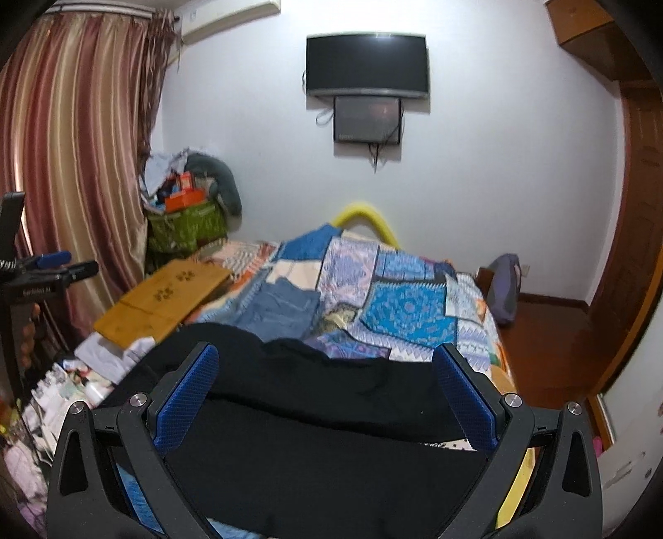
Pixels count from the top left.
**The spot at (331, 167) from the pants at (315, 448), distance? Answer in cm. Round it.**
153 centimetres

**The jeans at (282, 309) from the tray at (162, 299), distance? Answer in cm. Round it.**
45 centimetres

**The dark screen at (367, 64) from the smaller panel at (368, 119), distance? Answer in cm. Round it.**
36 centimetres

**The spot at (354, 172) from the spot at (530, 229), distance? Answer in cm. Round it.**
127 centimetres

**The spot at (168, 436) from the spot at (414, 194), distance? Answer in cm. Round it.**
161 centimetres

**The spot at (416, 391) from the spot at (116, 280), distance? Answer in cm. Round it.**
178 centimetres

